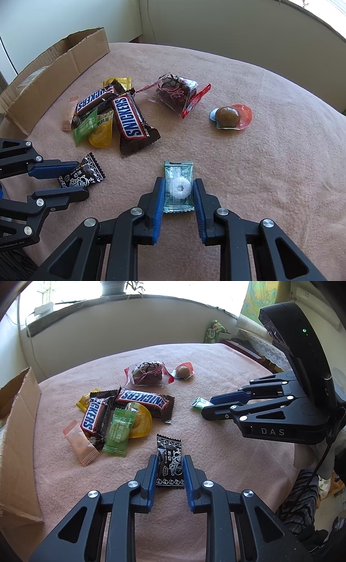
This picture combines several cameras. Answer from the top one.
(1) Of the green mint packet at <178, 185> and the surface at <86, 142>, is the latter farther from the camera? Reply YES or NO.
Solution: YES.
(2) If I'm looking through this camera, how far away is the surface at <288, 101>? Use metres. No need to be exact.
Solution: Close to 0.18 metres.
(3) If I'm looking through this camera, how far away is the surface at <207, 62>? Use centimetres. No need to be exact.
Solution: It's roughly 23 centimetres from the lens.
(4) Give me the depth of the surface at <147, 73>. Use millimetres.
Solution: Roughly 217 millimetres.
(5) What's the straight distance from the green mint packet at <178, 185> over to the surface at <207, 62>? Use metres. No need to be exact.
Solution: About 0.21 metres, straight-line.
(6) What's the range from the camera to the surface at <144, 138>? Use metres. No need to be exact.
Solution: Depth: 0.15 metres.
